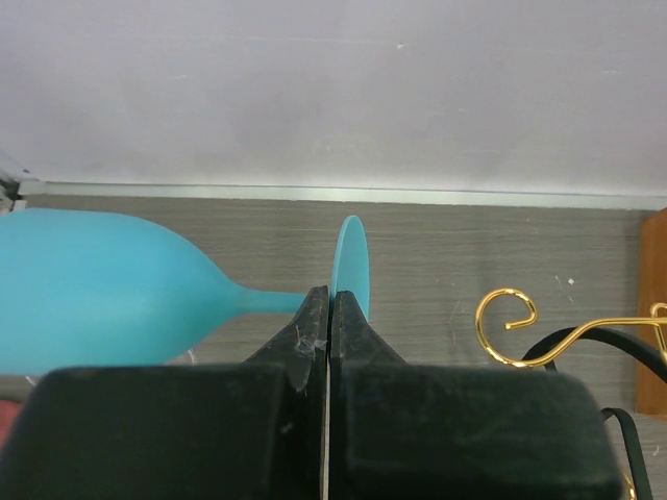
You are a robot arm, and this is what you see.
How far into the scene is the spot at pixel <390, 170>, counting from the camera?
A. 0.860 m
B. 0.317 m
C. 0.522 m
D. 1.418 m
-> C
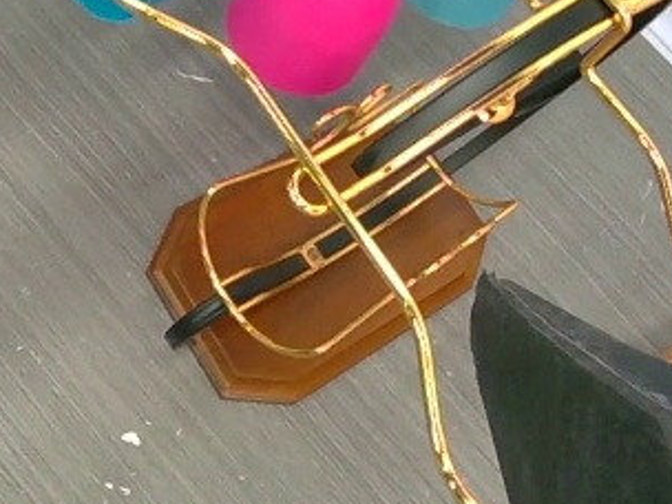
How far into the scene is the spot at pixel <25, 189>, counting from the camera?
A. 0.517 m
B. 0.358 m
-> A
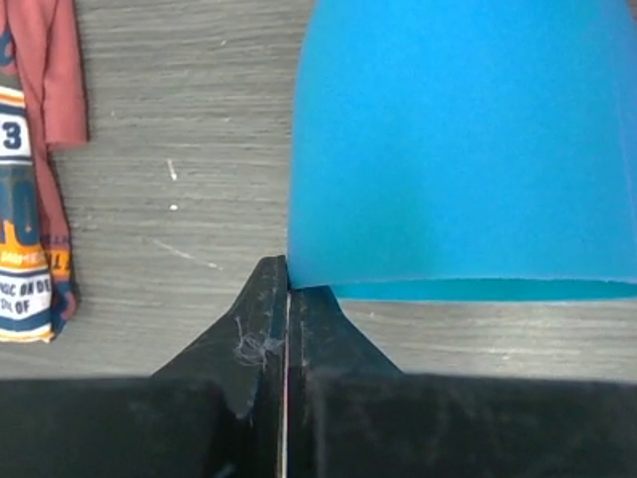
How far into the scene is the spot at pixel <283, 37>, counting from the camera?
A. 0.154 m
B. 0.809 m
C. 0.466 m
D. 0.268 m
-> D
